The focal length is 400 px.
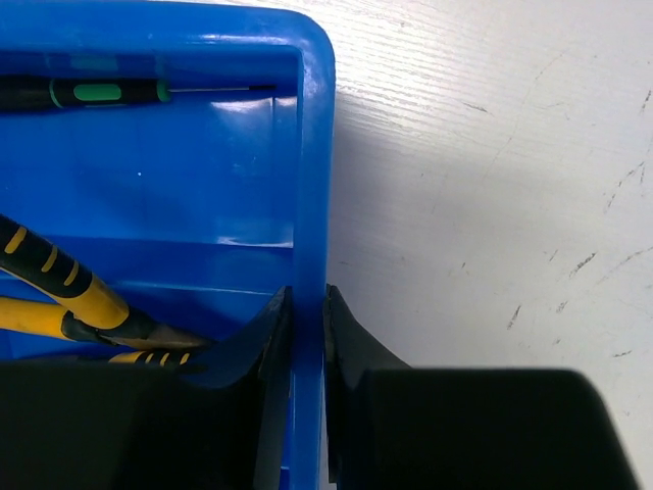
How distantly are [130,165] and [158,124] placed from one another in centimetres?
2.6

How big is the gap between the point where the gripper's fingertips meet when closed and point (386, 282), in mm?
73

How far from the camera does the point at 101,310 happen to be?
152 millimetres

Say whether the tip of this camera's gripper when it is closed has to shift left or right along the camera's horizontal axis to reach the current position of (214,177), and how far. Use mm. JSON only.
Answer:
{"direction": "left", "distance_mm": 48}

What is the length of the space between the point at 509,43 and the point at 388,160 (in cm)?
7.3

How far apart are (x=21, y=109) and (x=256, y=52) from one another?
13.7cm

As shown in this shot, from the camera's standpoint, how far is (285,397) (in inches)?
4.29

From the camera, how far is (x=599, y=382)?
22.2 cm

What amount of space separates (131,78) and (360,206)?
11.6cm

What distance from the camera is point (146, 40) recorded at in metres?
0.11

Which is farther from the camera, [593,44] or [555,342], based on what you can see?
[555,342]

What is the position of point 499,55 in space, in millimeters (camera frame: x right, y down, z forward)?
(77, -87, 176)

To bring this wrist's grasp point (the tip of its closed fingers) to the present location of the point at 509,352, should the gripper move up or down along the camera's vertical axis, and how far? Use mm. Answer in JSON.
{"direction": "down", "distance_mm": 40}

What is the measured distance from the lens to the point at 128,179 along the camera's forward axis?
0.638ft

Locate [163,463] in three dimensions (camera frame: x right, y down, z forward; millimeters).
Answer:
(-16, 20, 38)

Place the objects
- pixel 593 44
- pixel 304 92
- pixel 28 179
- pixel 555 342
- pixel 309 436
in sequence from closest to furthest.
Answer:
pixel 304 92 < pixel 309 436 < pixel 593 44 < pixel 28 179 < pixel 555 342

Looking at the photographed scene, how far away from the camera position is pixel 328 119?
0.376 feet

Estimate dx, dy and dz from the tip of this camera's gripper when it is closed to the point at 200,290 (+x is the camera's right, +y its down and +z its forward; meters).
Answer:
(-0.049, 0.001, 0.025)

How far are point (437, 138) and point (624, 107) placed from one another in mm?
85

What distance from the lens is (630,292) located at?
8.10 inches

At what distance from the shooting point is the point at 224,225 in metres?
0.20

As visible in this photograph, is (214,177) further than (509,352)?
No

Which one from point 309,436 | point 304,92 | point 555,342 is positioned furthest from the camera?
point 555,342

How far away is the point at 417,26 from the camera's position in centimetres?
17.5

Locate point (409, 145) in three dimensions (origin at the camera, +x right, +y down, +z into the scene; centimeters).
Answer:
(3.9, -5.0, 19.0)

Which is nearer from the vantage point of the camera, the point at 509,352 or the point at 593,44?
the point at 593,44

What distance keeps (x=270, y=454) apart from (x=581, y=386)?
0.224 feet
